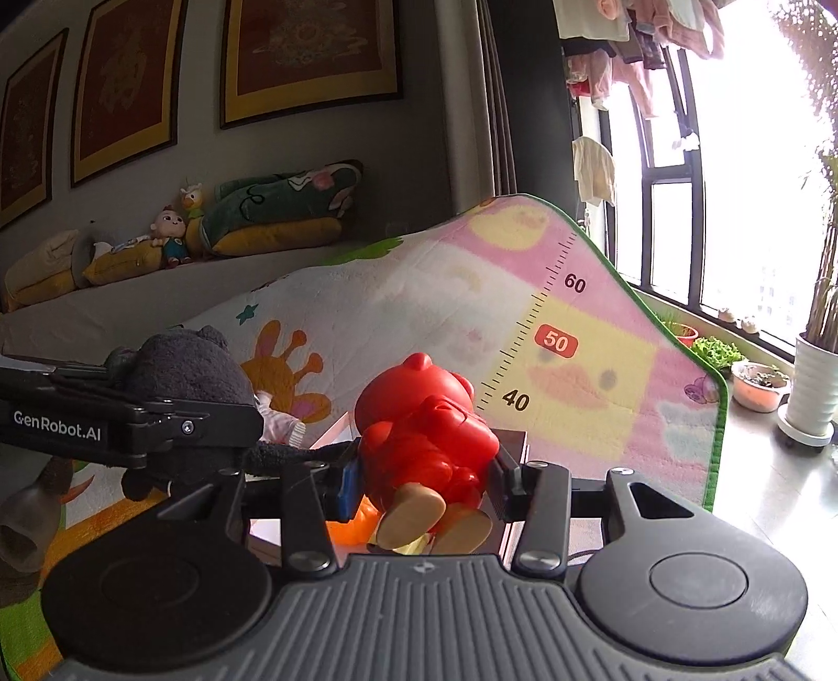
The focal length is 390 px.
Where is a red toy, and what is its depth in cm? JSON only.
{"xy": [426, 445], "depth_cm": 11.2}
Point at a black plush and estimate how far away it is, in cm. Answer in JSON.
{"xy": [178, 362], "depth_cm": 15.6}
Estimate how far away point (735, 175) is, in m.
1.669
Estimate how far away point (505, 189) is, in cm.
80.6
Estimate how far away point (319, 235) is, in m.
1.113
